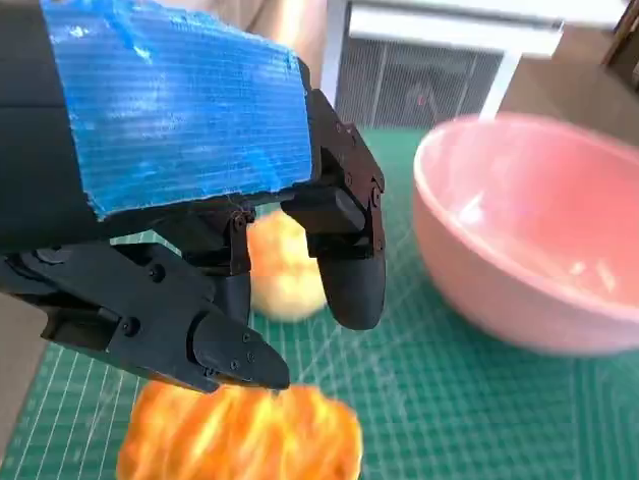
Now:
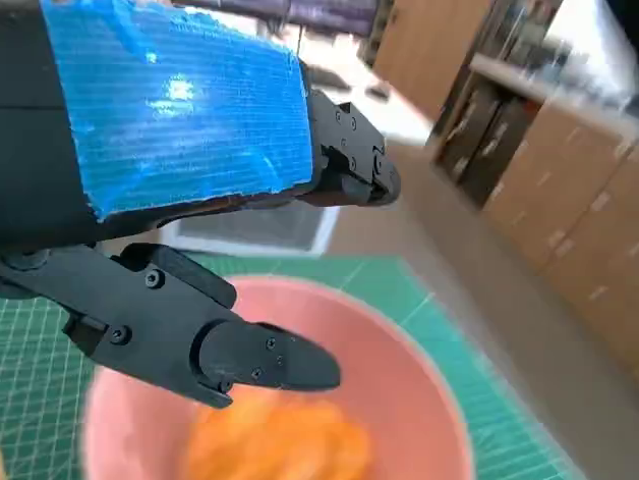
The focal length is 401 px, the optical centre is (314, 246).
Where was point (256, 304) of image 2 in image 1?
[491, 138]
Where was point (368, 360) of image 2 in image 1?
[603, 185]
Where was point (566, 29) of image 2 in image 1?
out of view
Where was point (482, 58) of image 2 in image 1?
out of view
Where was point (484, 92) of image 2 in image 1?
out of view
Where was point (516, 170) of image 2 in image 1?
out of view
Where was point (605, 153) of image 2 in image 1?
out of view
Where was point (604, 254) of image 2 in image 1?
out of view
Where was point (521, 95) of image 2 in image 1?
out of view
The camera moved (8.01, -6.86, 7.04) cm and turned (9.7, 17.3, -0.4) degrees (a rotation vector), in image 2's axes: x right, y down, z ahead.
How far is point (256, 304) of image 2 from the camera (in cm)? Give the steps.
Same point in image 1: (491, 138)
Lens distortion: small
Corrected for the turn = (491, 138) rotated by (-9.7, -17.3, 0.4) degrees = (357, 215)
Parallax in x = 357 - 256 = 101 px
Pixels from centre = 357 - 314 = 43 px
Depth = (focal length * move right - pixels from centre * move ahead) / parallax = (401 * 8.01 - 43 * 7.04) / 101 = (3212.01 - 302.72) / 101 = 2909.29 / 101 = 28.8 cm
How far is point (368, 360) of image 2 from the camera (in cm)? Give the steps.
Same point in image 1: (603, 185)
Lens distortion: small
Corrected for the turn = (603, 185) rotated by (-9.7, -17.3, 0.4) degrees = (446, 259)
Parallax in y = 259 - 360 = -101 px
Pixels from centre = 259 - 246 = 13 px
Depth = (focal length * move down - pixels from centre * move ahead) / parallax = (401 * (-6.86) - 13 * 7.04) / (-101) = (-2750.86 - 91.52) / (-101) = -2842.38 / (-101) = 28.1 cm
